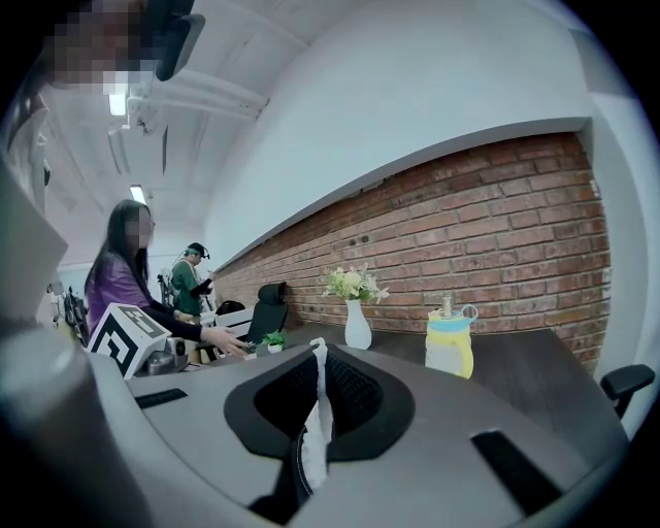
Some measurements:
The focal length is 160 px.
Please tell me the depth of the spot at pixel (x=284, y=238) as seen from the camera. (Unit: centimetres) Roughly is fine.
About 117cm
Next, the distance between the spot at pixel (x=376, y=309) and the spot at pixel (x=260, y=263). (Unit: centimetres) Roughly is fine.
About 122cm
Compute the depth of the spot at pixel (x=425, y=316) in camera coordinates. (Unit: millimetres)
About 567mm
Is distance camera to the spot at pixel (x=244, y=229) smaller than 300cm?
Yes
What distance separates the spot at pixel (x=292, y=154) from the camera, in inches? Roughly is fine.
About 33in
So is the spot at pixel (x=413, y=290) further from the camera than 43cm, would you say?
Yes
